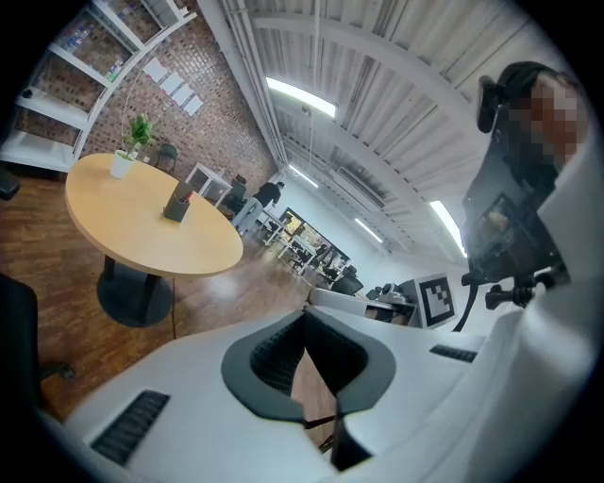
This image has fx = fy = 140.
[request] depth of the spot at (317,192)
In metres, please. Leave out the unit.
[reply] 4.380
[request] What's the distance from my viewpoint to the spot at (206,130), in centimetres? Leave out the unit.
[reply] 177.9
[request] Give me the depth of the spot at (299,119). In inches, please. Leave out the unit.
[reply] 81.2
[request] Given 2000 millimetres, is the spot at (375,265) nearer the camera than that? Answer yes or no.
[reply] no
